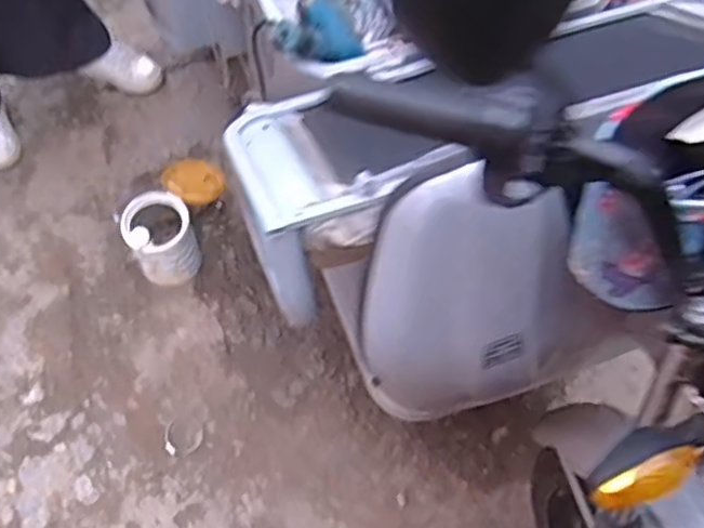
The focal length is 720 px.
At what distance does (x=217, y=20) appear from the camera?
121.5 cm

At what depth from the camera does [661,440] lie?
2.007ft

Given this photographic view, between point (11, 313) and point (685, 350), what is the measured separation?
49.76 inches

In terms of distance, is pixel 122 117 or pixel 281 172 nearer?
pixel 281 172

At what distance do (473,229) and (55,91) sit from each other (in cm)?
134.4

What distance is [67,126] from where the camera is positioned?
163.8 cm

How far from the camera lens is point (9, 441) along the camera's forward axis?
131.2 cm

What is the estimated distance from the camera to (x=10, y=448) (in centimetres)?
130.8

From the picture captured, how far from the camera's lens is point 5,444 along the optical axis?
1.310 m

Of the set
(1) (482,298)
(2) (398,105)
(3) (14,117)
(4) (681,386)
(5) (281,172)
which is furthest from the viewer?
(3) (14,117)

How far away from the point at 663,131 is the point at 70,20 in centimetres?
130.2

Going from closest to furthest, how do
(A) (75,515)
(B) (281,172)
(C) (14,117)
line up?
1. (B) (281,172)
2. (A) (75,515)
3. (C) (14,117)

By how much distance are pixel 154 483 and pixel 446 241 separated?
0.869 meters

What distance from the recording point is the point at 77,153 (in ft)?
5.285

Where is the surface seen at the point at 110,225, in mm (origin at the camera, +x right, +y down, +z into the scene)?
(-517, -82, 1521)

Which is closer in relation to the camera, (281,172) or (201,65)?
(281,172)

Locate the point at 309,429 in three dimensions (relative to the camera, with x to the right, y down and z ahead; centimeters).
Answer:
(-8.1, 31.5, 136.6)

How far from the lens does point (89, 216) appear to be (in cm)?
153.0

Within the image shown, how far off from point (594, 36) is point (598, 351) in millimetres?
502

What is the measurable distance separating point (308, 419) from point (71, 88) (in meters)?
0.978

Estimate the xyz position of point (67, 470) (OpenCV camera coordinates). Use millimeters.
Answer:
(-521, 377, 1297)

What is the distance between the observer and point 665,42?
102.9cm

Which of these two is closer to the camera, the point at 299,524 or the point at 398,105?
the point at 398,105
